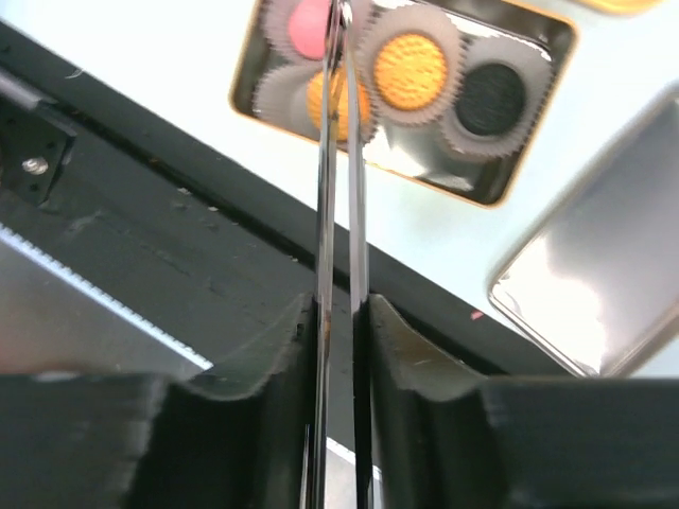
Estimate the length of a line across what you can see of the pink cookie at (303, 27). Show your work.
True span ≈ 2.5 cm
Edges: (287, 26), (324, 30)
Apparent span = √((324 − 287)² + (30 − 26)²) = 37 px
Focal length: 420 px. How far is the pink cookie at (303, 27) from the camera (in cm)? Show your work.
Distance from the camera = focal length × true span ÷ apparent span = 420 × 2.5 ÷ 37 = 28.4 cm
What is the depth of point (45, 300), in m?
0.374
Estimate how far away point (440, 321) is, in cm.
32.4
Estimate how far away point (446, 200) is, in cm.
30.5
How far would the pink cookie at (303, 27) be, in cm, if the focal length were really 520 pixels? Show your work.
Distance from the camera = focal length × true span ÷ apparent span = 520 × 2.5 ÷ 37 = 35.1 cm
